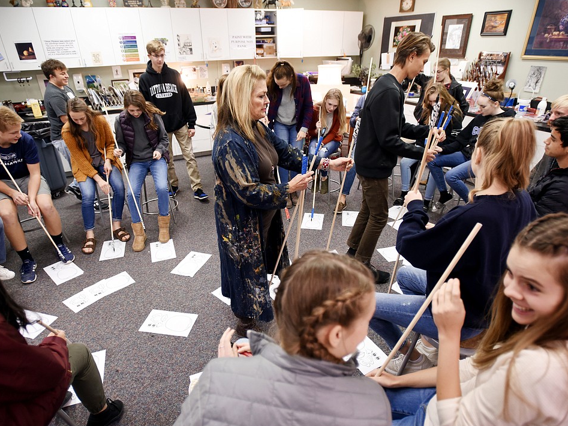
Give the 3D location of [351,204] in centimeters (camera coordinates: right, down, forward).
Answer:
(78, -9, 386)

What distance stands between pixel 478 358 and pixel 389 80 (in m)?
1.62

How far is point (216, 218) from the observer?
70.2 inches

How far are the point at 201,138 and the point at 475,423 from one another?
17.4ft

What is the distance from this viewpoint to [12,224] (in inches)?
103

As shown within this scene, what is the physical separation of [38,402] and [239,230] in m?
1.02

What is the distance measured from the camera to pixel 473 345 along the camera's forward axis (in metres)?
1.36

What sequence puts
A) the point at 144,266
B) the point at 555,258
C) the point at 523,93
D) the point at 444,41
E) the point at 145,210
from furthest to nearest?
the point at 444,41 → the point at 523,93 → the point at 145,210 → the point at 144,266 → the point at 555,258

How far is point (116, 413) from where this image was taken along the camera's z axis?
159 centimetres

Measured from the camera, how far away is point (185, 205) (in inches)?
151

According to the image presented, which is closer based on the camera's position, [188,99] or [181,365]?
[181,365]

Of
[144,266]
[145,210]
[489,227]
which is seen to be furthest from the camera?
[145,210]

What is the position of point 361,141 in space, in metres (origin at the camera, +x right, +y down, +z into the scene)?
(0.52, -0.48, 2.25)

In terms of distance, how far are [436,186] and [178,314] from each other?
3.03 m

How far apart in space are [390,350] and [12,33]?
18.4 feet

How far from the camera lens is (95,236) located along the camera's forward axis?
3215 mm

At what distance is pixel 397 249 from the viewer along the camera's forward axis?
150 cm

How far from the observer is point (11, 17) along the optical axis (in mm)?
4123

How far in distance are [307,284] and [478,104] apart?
3.27 m

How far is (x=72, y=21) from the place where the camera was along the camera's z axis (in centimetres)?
444

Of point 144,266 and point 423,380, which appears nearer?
point 423,380

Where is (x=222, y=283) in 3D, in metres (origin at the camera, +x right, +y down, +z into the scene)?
(-0.39, 0.44, 2.04)

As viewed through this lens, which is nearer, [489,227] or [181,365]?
[489,227]
